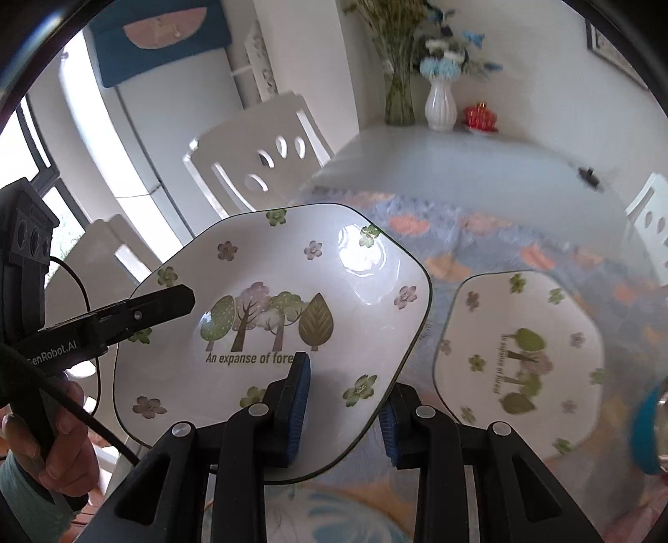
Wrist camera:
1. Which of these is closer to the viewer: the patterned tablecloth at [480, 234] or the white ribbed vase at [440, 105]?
The patterned tablecloth, by the look of it.
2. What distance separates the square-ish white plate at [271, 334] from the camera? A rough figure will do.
Somewhere near 151 mm.
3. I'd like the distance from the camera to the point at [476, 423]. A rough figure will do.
Estimated at 176 mm.
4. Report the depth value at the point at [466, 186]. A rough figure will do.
380 mm or so.
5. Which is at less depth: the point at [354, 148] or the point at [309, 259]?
The point at [309, 259].
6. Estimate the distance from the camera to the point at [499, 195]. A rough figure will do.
Looks like 355 mm.
